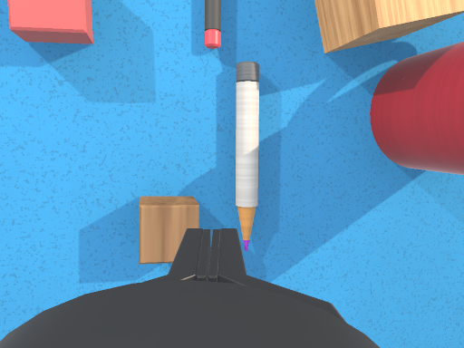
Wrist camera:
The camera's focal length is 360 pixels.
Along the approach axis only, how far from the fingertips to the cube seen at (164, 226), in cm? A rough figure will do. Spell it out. six centimetres
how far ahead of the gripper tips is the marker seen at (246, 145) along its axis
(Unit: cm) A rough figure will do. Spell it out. ten centimetres
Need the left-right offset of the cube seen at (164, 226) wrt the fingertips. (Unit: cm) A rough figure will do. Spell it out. three centimetres left
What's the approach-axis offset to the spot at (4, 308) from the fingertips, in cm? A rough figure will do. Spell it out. six centimetres
